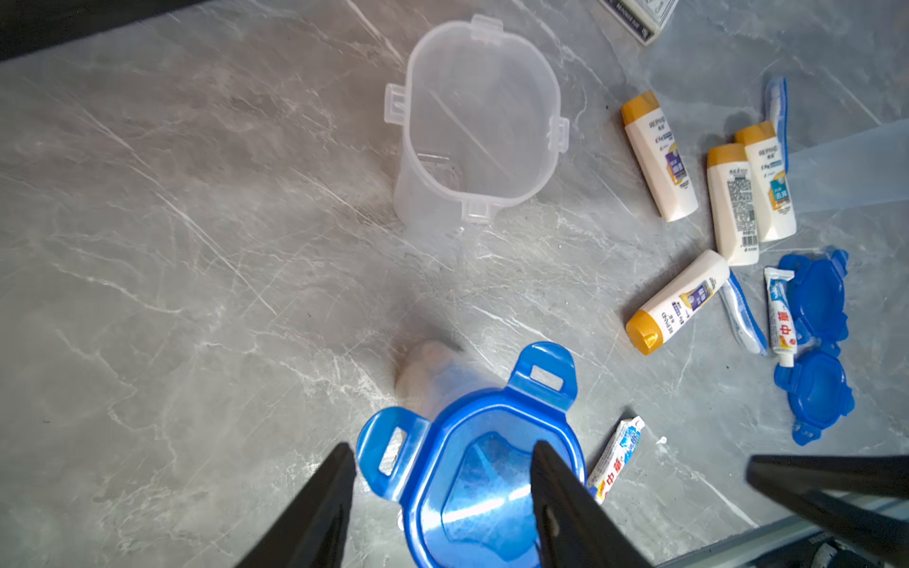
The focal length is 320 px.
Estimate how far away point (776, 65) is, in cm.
37.3
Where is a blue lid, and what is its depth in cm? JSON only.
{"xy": [815, 290], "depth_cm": 37.1}
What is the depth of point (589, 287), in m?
0.32
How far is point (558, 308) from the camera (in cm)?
30.9
